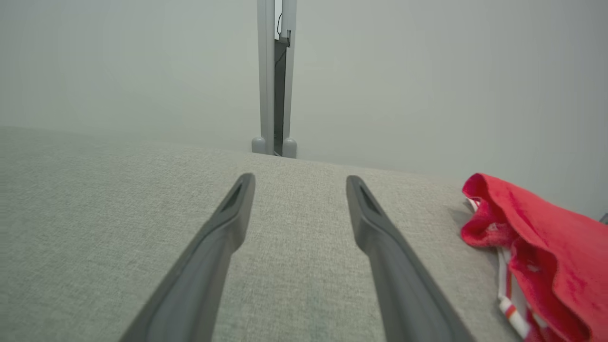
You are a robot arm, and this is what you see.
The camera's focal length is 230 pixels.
Along the camera's viewing axis, the point at x=477, y=283 is 15.7 cm out.
Along the camera's viewing axis, the grey post at x=267, y=82 is 56.5 cm out.
Along the camera's viewing axis, the point at x=157, y=329 is 4.9 cm out.
Along the camera's viewing axis, the point at x=166, y=13 is 50.1 cm out.
Along the camera's viewing axis, the point at x=481, y=290 is 15.3 cm out.
Along the camera's viewing axis, the point at x=356, y=88 is 55.2 cm out.
